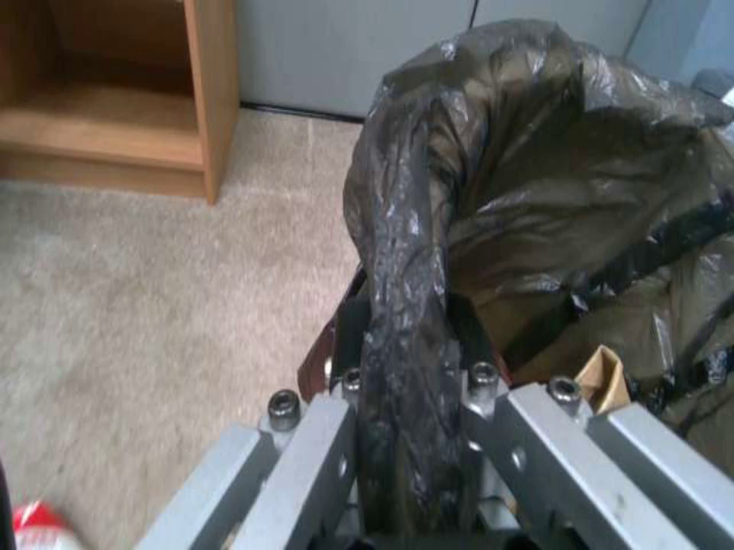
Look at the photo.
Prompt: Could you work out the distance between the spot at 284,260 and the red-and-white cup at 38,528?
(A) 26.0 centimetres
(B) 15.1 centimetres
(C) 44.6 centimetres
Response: C

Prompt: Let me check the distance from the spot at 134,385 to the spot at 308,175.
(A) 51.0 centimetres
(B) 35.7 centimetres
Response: A

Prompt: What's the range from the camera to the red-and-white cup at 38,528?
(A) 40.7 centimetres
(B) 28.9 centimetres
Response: A

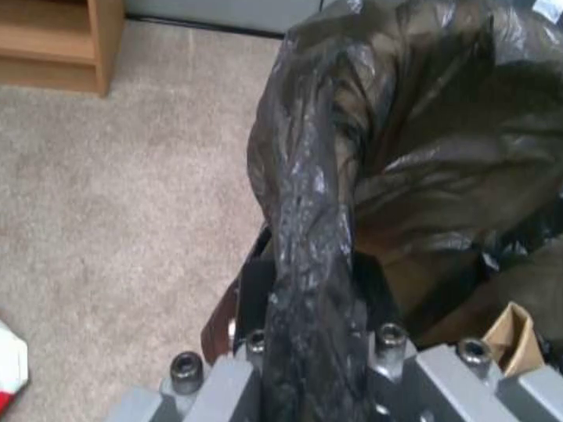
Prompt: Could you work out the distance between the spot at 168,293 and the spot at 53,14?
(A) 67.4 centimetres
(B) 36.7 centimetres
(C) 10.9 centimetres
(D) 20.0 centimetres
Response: A

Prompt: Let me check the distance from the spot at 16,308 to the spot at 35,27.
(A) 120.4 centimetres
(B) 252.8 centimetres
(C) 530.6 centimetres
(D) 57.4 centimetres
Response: D

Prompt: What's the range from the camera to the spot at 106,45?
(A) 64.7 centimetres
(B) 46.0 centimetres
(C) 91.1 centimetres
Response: C

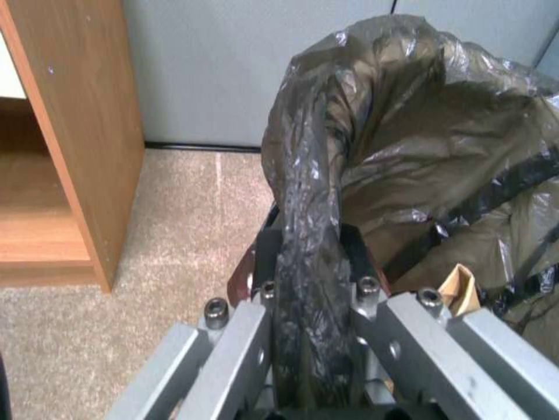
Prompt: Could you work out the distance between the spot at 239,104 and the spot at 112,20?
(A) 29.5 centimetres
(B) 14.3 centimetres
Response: A

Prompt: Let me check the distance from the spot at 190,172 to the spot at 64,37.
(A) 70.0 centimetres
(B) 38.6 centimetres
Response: B

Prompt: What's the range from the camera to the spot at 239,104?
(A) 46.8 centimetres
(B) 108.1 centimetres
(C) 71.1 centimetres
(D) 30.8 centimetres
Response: C

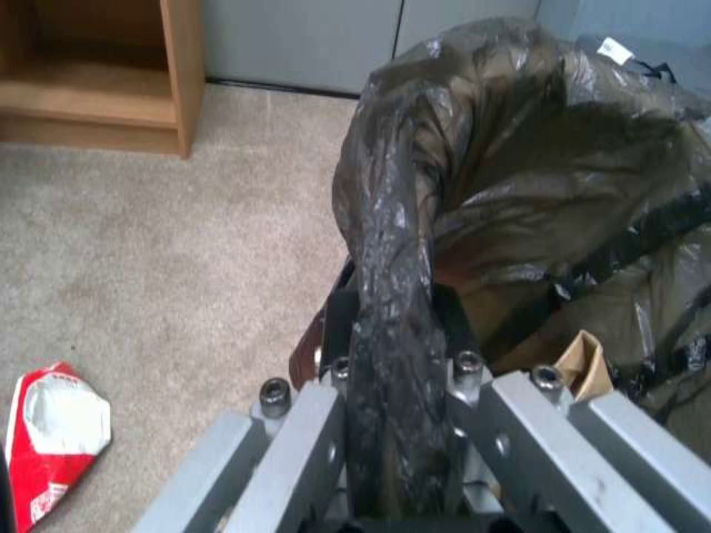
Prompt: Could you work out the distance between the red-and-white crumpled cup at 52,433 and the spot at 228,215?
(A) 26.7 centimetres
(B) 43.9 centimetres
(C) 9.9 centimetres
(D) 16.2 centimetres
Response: B

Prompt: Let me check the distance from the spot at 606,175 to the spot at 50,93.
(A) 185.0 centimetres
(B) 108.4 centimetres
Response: B

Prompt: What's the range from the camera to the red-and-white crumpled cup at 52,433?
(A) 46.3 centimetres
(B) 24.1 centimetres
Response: A

